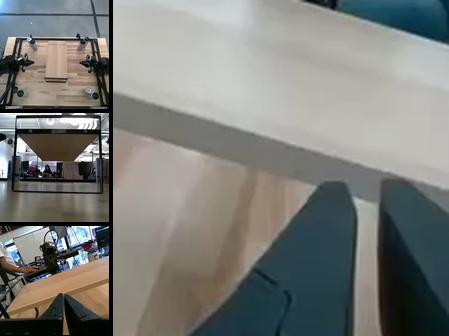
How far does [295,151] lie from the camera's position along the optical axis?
0.743 ft

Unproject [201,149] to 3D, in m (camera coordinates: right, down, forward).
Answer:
(-0.025, -0.006, 0.228)

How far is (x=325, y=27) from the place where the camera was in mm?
366

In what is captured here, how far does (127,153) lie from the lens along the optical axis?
0.50 metres

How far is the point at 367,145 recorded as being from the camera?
0.24 meters

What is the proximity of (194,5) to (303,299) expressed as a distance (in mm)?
285

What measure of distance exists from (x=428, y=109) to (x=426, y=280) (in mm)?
227

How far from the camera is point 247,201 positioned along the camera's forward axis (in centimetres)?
48.2

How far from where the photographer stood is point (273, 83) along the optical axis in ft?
0.89

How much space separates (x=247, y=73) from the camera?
0.892 feet

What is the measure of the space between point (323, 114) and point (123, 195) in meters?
0.23

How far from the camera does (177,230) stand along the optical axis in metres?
0.43

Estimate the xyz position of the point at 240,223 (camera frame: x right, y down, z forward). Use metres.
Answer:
(-0.025, 0.034, 0.456)

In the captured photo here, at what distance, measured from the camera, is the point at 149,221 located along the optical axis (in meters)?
0.43

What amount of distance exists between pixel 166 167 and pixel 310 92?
0.24 meters

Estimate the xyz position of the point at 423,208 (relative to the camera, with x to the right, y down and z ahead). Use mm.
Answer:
(19, 5, 95)
